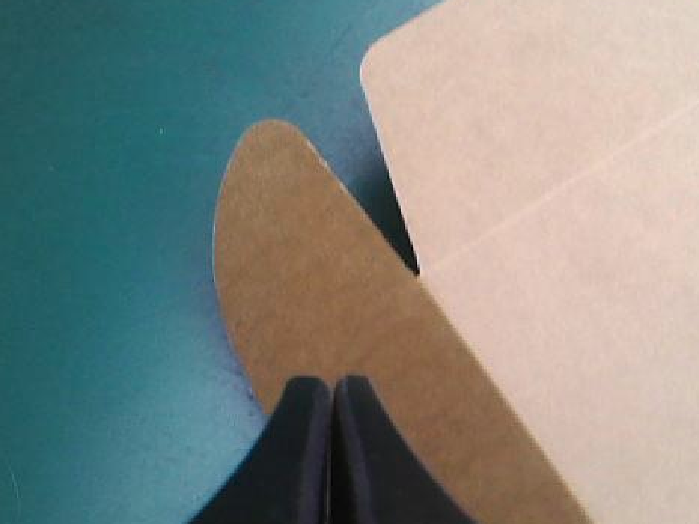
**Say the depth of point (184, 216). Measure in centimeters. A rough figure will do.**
37 cm

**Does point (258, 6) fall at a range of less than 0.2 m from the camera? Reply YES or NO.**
NO

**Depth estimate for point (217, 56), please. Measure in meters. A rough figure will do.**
0.40 m

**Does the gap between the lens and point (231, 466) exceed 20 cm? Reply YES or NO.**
YES

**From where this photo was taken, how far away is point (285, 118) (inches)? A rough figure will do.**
15 in

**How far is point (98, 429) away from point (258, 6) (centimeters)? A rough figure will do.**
24 cm

